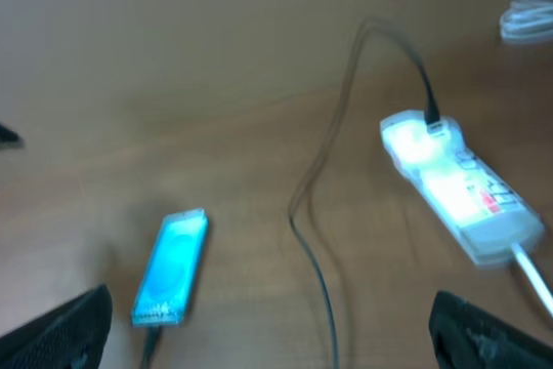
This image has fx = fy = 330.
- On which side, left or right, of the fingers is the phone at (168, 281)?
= left
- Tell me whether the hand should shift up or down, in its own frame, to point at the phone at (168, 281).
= down
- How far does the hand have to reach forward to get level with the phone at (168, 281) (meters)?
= 0.234
